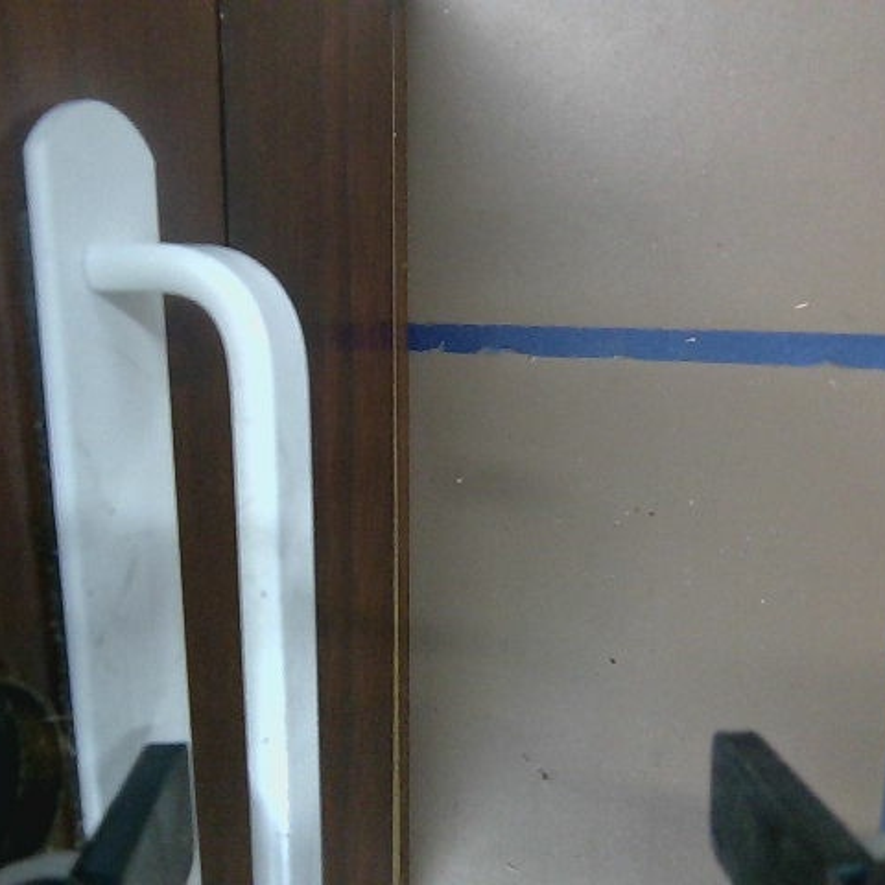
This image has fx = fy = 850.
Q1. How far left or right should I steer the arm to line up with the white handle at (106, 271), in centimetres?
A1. left by 5.4

